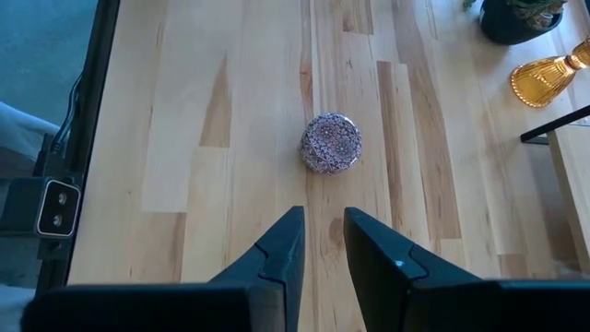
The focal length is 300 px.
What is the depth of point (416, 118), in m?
0.38
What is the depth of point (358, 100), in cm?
37.2
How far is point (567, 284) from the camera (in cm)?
3.5
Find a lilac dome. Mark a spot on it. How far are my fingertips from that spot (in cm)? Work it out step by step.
Where the fingertips would meet: at (330, 217), depth ≈ 10.9 cm
Lilac dome: at (330, 142), depth ≈ 30.6 cm
Forward = object depth - fingertip depth = 30.6 - 10.9 = 19.7 cm
Right of the fingertips ≈ 1.9 cm
Down from the fingertips ≈ -4.3 cm
Straight-line distance = √(forward² + right² + down²) = √(19.7² + 1.9² + (-4.3)²) = 20.3 cm
